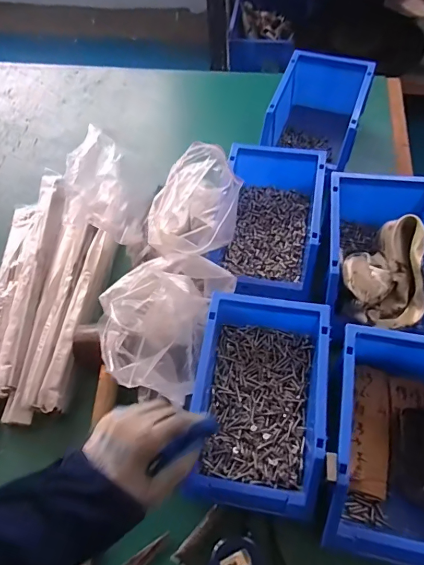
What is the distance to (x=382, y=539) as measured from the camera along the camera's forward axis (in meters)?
0.480

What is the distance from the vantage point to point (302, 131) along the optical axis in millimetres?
862

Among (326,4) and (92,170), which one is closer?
(92,170)

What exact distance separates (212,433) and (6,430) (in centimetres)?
30.2

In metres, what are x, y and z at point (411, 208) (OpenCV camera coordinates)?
(0.316, -0.117, 0.663)

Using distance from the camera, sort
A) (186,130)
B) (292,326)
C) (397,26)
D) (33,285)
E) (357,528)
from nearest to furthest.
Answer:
(357,528), (292,326), (33,285), (186,130), (397,26)

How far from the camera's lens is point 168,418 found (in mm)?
367

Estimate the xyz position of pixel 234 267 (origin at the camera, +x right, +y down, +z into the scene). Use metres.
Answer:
(0.038, -0.026, 0.699)

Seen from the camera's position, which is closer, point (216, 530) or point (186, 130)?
point (216, 530)

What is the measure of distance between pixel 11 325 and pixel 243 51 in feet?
5.552

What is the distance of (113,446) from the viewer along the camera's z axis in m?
0.351

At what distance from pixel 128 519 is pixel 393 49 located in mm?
1832

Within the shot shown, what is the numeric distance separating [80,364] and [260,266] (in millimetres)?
323

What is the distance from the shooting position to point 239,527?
52.8 cm

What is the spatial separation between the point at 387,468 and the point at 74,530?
389 millimetres

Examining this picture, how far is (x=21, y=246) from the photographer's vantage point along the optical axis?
74.6 cm

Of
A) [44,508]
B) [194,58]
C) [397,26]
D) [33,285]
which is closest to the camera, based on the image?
[44,508]

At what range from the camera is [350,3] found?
5.502 feet

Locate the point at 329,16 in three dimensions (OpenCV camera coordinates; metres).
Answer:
(0.482, -1.086, 1.708)

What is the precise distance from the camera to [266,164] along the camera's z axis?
28.88 inches

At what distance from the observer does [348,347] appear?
0.518m

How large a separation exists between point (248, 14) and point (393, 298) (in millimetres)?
1768

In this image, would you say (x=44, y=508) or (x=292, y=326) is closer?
(x=44, y=508)
